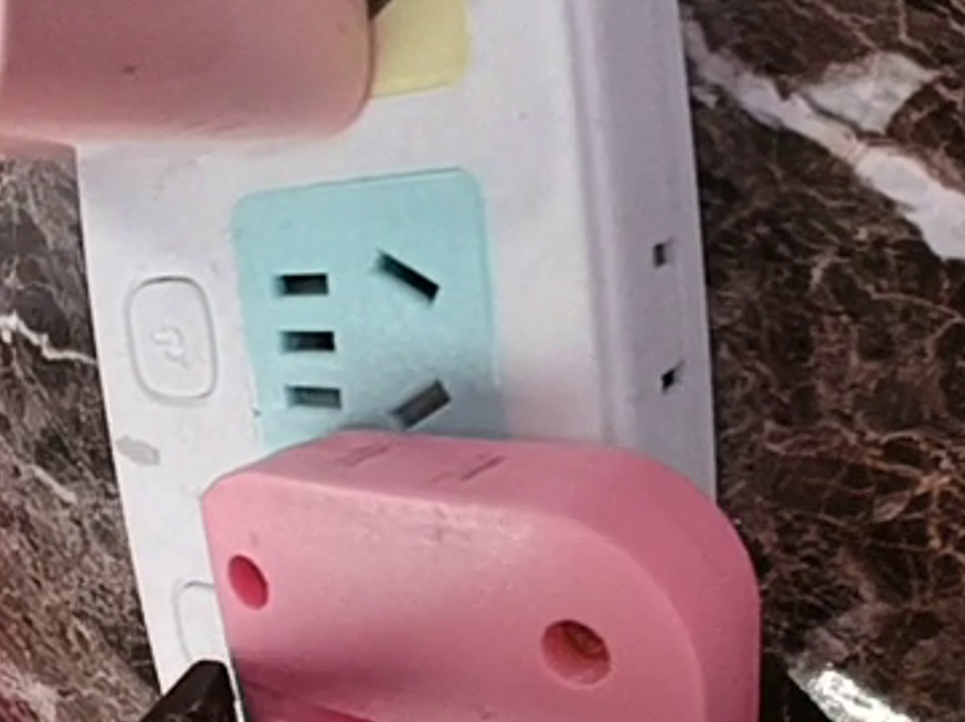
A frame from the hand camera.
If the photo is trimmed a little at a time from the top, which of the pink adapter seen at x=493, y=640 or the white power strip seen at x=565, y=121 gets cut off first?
the white power strip

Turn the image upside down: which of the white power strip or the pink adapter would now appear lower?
the white power strip

